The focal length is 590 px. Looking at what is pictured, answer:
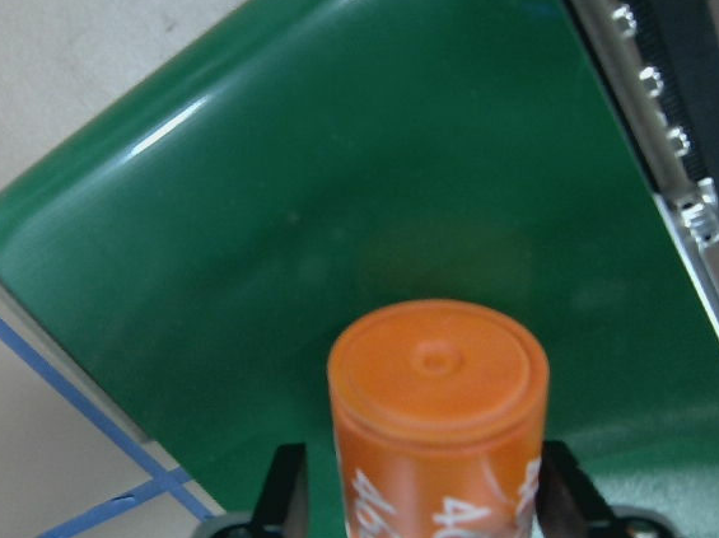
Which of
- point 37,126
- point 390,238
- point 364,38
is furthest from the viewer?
point 37,126

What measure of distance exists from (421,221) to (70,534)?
30.4 cm

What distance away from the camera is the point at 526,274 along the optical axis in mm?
136

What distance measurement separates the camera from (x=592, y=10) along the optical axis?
110mm

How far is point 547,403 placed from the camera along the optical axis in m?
0.153

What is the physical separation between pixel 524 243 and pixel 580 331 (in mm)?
28

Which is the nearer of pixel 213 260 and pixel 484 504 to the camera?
pixel 484 504

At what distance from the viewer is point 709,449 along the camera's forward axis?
15.4cm

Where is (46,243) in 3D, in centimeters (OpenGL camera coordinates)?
(-7.7, 0.6, -14.6)

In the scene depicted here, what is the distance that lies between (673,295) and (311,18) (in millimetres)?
100

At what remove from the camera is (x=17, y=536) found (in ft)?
1.103

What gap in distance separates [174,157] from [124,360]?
62 millimetres

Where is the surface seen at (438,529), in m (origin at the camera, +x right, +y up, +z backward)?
(0.016, -0.053, -0.119)

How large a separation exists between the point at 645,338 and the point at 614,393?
18mm

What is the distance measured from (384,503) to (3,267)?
4.36 inches

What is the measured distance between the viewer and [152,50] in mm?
195

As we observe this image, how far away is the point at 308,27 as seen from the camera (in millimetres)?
116

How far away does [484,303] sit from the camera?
14.1 centimetres

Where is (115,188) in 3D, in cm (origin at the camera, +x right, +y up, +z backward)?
(-5.6, 1.9, -13.7)

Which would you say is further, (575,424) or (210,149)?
(575,424)

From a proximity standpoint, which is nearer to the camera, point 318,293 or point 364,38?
point 364,38

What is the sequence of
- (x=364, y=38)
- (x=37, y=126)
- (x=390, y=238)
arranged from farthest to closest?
(x=37, y=126) > (x=390, y=238) > (x=364, y=38)

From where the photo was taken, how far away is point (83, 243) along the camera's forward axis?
145 millimetres
